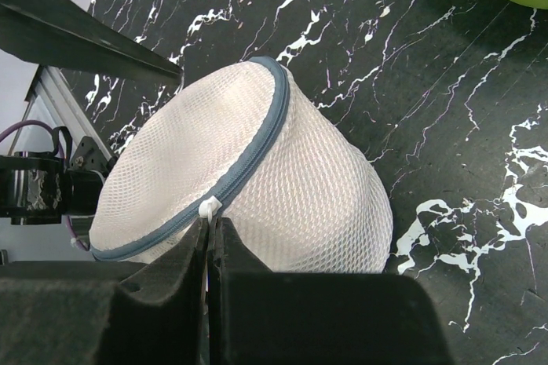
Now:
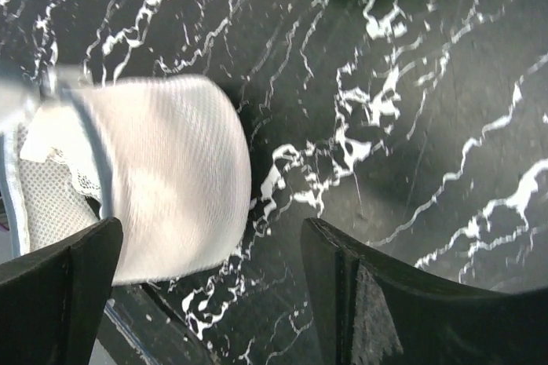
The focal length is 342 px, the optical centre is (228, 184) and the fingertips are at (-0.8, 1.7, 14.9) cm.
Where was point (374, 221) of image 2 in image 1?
out of view
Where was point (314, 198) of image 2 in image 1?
[467, 262]
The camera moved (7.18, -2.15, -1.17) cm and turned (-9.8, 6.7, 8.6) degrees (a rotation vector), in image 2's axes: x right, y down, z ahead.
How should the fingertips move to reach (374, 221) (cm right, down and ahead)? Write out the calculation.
Same point in image 1: out of view, so can't triangulate
Depth by eye: about 24.4 cm
Right of the camera = (x - centre x) * depth / focal length = (374 - 228) * 24.4 / 342 = 10.4 cm
Down from the camera = (y - centre y) * depth / focal length = (221 - 184) * 24.4 / 342 = 2.6 cm
From the fingertips = (right, down, depth) - fingertips = (10.4, 2.6, 24.4) - (-0.8, 1.7, 14.9) = (11.2, 0.9, 9.5) cm
Between the fingers? no
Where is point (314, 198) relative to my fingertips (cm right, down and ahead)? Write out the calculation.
Same point in image 1: (467, 262)
Lens distortion: small
Without the rotation = (467, 262) rotated by (9.8, -6.7, -8.6) degrees = (413, 169)
Parallax in x = 413 - 314 = 99 px
Pixels from centre = 413 - 228 = 185 px
Depth = (focal length * move right - pixels from centre * move ahead) / parallax = (342 * 7.18 - 185 * (-1.17)) / 99 = (2455.56 - (-216.45)) / 99 = 2672.01 / 99 = 27.0 cm
Right of the camera = (x - centre x) * depth / focal length = (314 - 228) * 27.0 / 342 = 6.8 cm
Down from the camera = (y - centre y) * depth / focal length = (198 - 184) * 27.0 / 342 = 1.1 cm
From the fingertips = (right, down, depth) - fingertips = (6.8, 1.1, 27.0) - (-0.8, 1.7, 14.9) = (7.6, -0.6, 12.1) cm
Between the fingers? no
